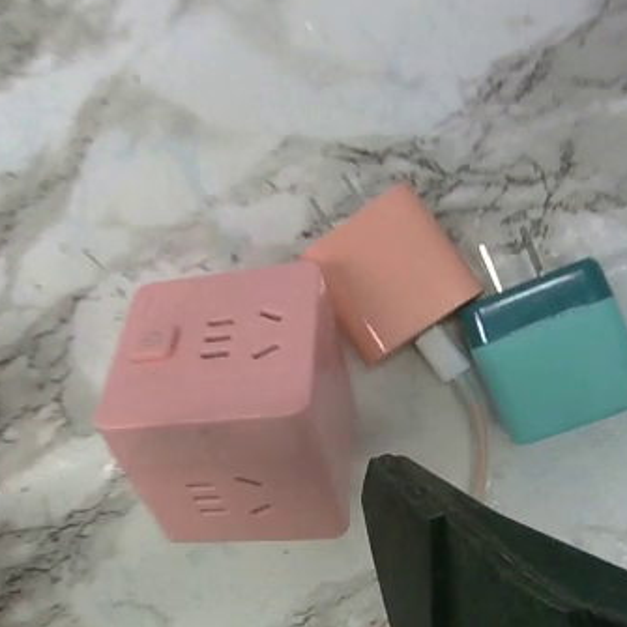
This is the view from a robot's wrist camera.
Input: Would moving the teal plug rightward in the camera view bring it horizontally closer to the pink adaptor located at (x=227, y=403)? Answer in JSON.
Output: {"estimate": "no"}
Input: In the image, which direction should the pink adaptor be nudged to increase its distance from the teal plug, left or right? Answer in JSON.
Output: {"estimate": "left"}
